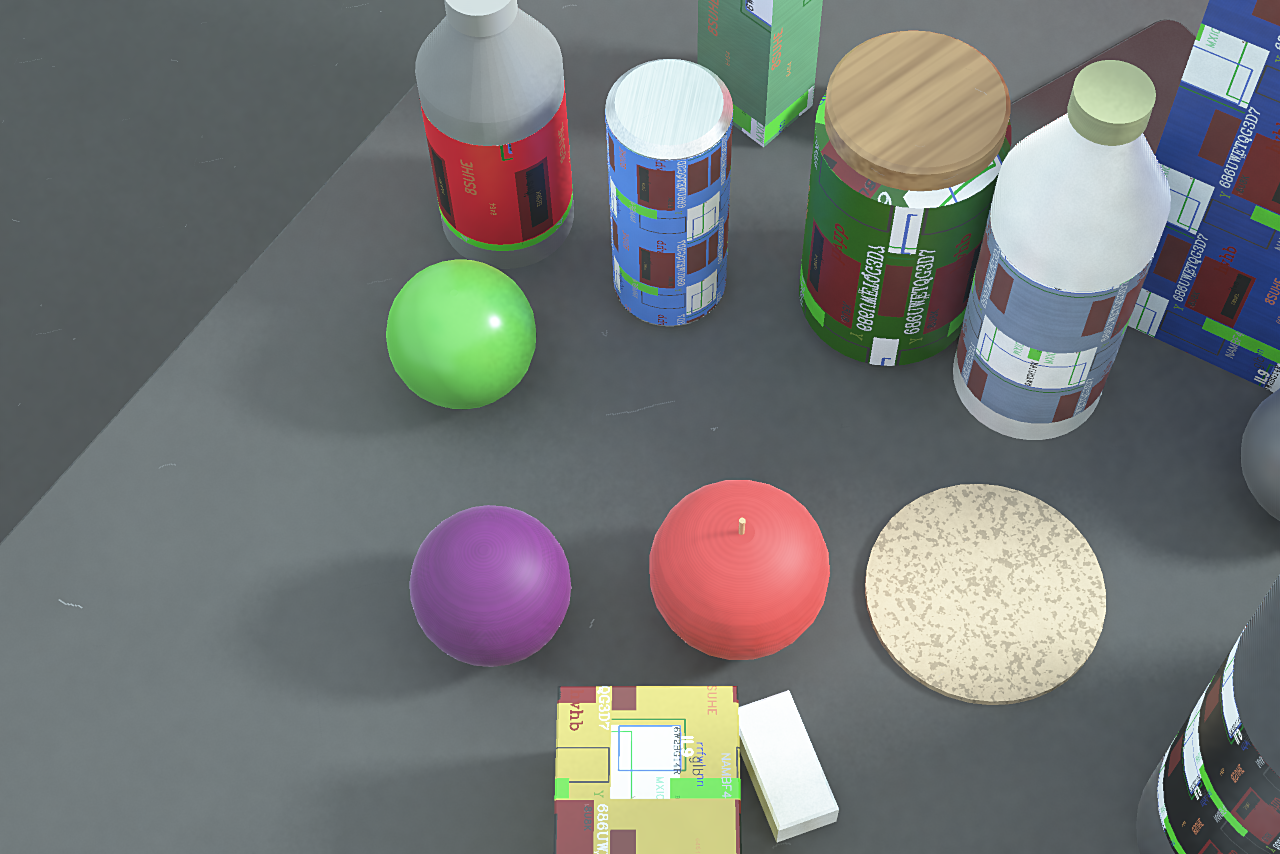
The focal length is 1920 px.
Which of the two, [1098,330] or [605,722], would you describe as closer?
[605,722]

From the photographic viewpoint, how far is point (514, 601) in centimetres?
76.5

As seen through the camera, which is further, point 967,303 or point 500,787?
point 967,303

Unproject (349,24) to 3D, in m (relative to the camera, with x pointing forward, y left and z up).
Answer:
(1.799, 0.272, 0.377)

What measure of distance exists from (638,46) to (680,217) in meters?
0.195

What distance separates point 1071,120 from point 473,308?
0.265 meters

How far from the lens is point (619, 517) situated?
0.848 m

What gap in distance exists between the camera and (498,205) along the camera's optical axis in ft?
2.856

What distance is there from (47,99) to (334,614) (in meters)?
1.089

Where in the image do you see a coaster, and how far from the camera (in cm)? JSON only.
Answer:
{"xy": [985, 594], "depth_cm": 82.2}

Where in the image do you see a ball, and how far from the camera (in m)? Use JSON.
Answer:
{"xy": [490, 585], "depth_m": 0.763}

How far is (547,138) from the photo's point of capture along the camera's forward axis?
0.847 metres

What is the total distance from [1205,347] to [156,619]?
48.3 centimetres

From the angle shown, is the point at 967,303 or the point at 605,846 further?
the point at 967,303

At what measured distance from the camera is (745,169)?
942 millimetres

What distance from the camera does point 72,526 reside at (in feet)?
2.789

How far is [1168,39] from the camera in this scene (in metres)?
0.968

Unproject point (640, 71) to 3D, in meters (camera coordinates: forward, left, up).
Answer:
(0.801, 0.000, 0.148)

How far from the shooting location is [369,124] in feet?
5.709
